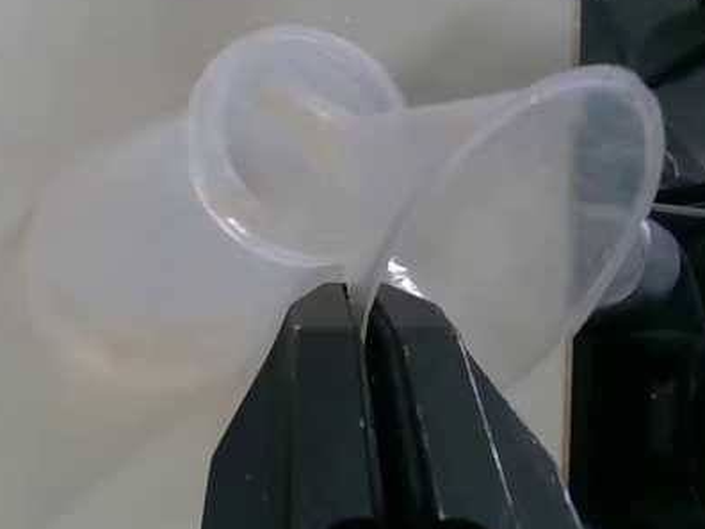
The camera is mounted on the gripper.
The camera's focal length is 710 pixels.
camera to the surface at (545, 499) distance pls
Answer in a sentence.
I'd say 6.3 centimeters.
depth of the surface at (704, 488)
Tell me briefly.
41.7 centimeters.
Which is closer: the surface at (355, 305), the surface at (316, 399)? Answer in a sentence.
That's the surface at (316, 399).
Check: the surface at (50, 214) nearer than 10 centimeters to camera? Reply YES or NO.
NO.
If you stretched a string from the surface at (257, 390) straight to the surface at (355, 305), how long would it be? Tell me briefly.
About 2.1 centimeters apart.
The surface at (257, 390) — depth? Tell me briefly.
Depth: 7.2 centimeters.
